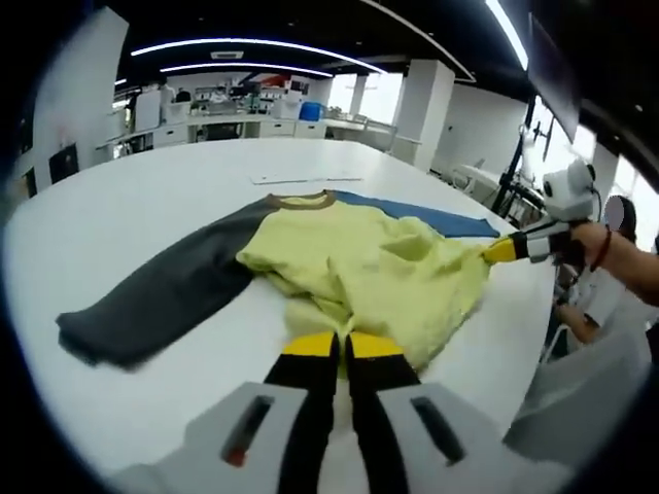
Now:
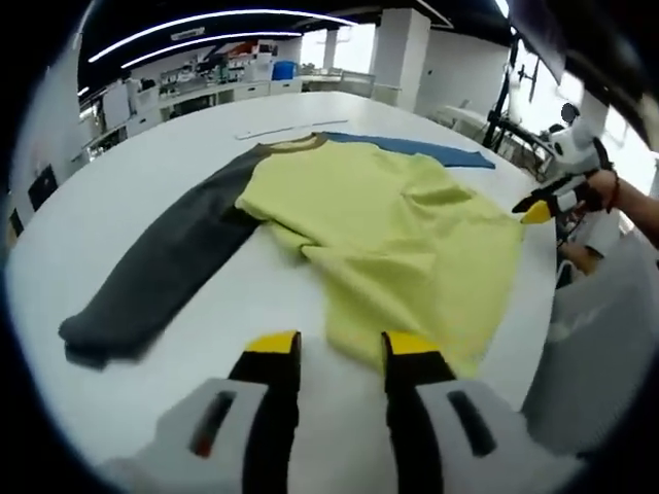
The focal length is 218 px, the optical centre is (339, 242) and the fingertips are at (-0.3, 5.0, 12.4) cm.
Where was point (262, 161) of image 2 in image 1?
[270, 214]
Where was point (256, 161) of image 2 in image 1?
[265, 213]
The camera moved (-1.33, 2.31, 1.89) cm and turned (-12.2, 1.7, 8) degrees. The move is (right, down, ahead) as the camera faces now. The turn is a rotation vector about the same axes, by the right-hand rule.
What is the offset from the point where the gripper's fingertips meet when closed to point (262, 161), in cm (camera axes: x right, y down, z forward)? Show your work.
In image 1: (270, 214)
Lens distortion: too large to triangulate
Depth ~ 29.0 cm
Right of the camera ~ -11.3 cm
Down from the camera ~ -12.0 cm
From the fingertips = (right, down, depth) - fingertips = (-11.3, -12.0, 29.0) - (-0.3, 5.0, 12.4) = (-11.0, -17.0, 16.6) cm
Would closing now pinch that exact spot? no
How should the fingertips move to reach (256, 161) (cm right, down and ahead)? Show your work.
In image 1: (265, 213)
Lens distortion: too large to triangulate
Depth ~ 29.3 cm
Right of the camera ~ -12.3 cm
Down from the camera ~ -12.2 cm
From the fingertips = (right, down, depth) - fingertips = (-12.3, -12.2, 29.3) - (-0.3, 5.0, 12.4) = (-12.0, -17.2, 16.9) cm
Would closing now pinch that exact spot? no
